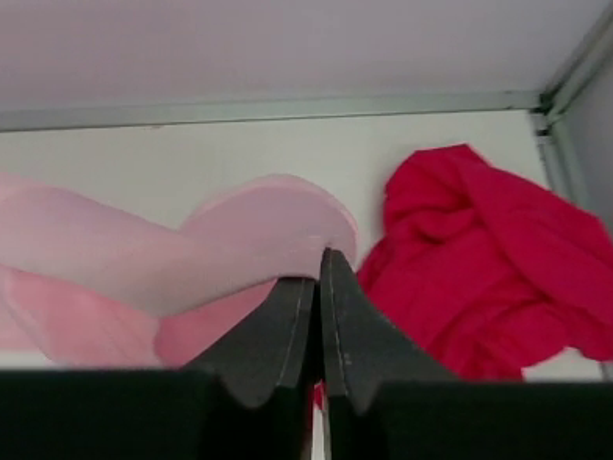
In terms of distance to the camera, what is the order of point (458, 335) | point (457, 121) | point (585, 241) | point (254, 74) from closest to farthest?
point (458, 335) < point (585, 241) < point (254, 74) < point (457, 121)

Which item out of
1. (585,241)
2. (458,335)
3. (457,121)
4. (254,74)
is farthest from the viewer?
(457,121)

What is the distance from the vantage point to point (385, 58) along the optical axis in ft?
1.97

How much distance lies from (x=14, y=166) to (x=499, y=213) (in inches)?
18.14

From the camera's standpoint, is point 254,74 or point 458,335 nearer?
point 458,335

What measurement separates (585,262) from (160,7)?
1.428 feet

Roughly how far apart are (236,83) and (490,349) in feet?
1.15

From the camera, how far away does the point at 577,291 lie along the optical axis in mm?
538

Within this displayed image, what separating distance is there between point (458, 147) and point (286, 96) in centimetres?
18.8

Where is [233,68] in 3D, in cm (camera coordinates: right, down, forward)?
(-7.1, -15.9, 59.1)

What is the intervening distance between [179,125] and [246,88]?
7.9 cm

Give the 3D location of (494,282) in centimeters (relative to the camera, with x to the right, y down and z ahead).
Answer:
(16.8, 4.6, 54.1)

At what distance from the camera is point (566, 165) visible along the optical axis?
2.233ft

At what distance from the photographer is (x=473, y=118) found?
2.177 feet

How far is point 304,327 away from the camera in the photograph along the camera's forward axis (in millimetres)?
97

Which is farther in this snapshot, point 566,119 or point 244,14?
point 566,119

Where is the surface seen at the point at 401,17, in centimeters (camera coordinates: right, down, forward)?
(8.7, -19.5, 54.7)

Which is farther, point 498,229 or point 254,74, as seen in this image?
point 254,74

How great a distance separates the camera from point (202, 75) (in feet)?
1.96

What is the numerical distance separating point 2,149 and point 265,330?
591mm

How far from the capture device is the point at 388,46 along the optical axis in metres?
0.58

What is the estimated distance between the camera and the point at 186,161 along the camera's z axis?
0.61 m

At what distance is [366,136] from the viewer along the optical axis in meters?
0.64
